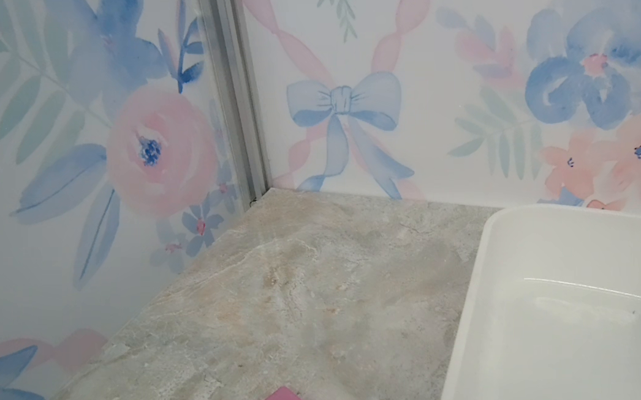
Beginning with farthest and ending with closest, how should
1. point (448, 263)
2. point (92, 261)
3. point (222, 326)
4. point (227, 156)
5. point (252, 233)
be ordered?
point (227, 156) > point (252, 233) > point (92, 261) > point (448, 263) > point (222, 326)

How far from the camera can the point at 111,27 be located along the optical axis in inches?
15.73

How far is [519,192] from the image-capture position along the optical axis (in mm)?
459

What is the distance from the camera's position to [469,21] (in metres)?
0.423

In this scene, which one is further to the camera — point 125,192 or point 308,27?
point 308,27

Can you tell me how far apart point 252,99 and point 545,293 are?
39.7 centimetres

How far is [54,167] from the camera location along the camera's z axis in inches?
14.00

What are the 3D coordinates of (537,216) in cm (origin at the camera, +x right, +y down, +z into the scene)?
(16.8, 1.2, 29.8)

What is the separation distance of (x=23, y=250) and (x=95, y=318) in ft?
0.268

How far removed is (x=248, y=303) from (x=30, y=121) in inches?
7.68

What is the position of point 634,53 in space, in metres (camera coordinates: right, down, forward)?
(0.303, -0.133, 0.372)

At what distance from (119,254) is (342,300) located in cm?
21.4

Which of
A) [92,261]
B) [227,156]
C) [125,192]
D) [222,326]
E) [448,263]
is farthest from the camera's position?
[227,156]

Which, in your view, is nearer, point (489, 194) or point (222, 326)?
point (222, 326)

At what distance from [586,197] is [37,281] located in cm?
52.2

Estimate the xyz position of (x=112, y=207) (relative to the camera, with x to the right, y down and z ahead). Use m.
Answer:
(-0.179, 0.009, 0.402)

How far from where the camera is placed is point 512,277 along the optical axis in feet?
1.020

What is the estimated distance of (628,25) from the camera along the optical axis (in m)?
0.367

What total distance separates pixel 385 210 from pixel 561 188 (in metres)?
0.203

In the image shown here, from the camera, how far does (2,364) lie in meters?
0.318

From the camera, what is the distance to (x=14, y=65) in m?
0.331

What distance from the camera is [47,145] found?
35.1 cm

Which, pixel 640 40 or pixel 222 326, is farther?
pixel 640 40
